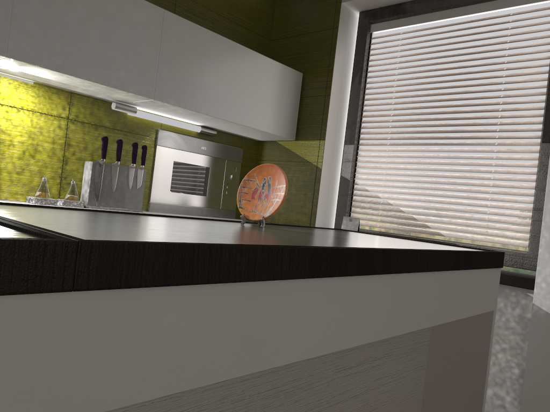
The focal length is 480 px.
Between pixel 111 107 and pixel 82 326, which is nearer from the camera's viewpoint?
pixel 82 326

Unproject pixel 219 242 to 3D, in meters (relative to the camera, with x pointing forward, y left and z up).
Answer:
(0.73, 0.09, -0.06)

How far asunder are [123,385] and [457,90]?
41.4 feet

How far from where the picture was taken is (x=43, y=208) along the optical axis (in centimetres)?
105

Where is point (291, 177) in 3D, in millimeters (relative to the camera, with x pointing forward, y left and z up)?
(3054, -105, 181)

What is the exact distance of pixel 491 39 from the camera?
1198 centimetres

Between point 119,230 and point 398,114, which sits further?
point 398,114

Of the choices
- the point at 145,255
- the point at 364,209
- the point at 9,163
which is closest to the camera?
the point at 145,255

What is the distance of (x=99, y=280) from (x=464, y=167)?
12.5 metres

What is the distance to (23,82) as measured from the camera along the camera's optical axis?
2.13 meters

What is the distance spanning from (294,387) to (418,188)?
1.79 meters

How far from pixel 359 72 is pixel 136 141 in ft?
4.65

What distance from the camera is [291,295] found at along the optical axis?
78 centimetres

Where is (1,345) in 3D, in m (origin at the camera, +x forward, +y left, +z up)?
(0.46, 0.26, -0.13)

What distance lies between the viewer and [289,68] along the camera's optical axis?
2.94 metres

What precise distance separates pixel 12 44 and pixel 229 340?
5.38 ft

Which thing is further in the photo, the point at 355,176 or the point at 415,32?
the point at 415,32

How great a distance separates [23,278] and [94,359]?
0.42ft

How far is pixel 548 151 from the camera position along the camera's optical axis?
87.7 inches

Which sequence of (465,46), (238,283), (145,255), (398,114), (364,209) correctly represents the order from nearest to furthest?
(145,255) → (238,283) → (465,46) → (398,114) → (364,209)

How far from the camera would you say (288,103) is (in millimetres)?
2958

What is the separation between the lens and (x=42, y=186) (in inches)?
82.9

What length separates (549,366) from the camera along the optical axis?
192cm
